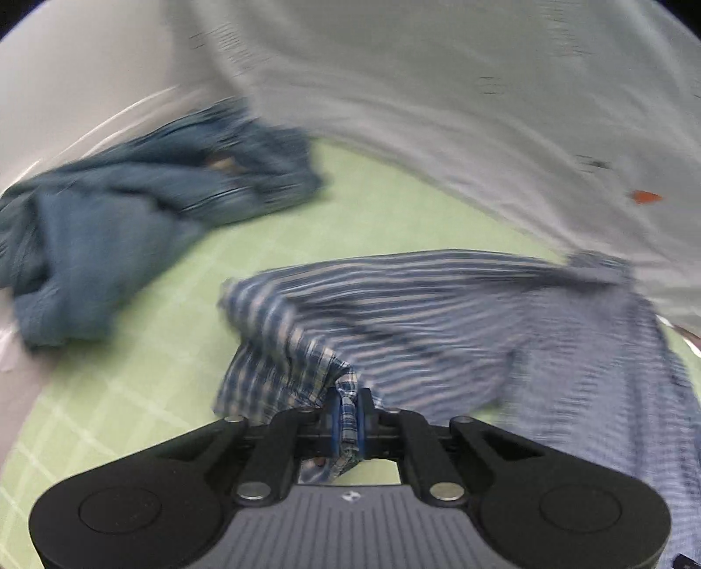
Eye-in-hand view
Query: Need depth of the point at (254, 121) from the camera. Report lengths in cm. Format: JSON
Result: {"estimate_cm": 30.4}
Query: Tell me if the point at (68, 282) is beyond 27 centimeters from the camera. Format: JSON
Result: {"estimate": false}
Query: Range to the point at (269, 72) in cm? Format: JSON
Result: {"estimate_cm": 42.4}
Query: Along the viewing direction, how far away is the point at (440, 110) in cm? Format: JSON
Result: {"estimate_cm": 41.4}
